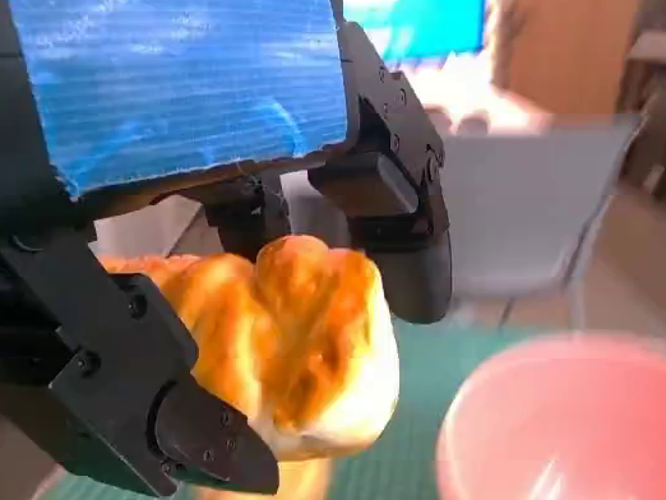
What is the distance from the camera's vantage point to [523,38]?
3.439 metres

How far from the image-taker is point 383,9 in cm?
123.1

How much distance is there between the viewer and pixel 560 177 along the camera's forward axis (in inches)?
38.55

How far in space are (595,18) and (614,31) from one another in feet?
0.482

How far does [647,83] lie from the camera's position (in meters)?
2.870

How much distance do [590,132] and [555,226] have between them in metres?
0.217

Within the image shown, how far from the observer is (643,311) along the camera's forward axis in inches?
71.80

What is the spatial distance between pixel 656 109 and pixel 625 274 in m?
1.300

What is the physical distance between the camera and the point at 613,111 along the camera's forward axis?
3251 millimetres

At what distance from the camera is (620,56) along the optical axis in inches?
123.01

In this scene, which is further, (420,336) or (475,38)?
(475,38)

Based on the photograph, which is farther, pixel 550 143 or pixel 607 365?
pixel 550 143

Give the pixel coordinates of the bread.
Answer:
(294, 357)

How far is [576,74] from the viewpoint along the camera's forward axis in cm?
331.6

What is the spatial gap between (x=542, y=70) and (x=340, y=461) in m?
3.700

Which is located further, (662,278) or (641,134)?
(641,134)

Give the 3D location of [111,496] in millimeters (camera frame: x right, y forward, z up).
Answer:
(-137, 312, -152)

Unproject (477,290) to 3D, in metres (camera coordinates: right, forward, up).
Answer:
(0.323, 1.114, -0.090)
